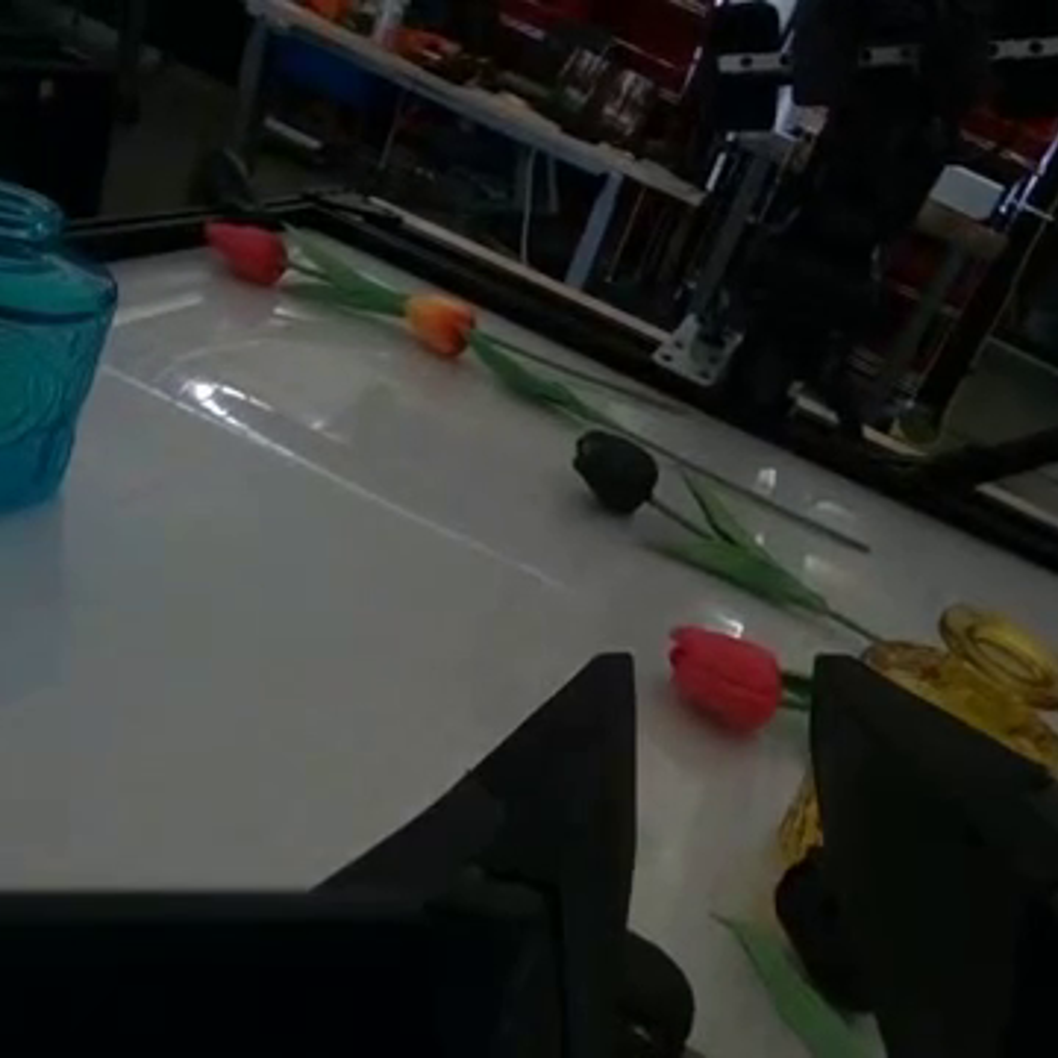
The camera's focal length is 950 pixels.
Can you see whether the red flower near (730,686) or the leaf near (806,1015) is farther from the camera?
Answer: The red flower
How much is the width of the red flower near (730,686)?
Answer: 0.043 m
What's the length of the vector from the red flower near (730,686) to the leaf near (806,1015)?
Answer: 0.132 m
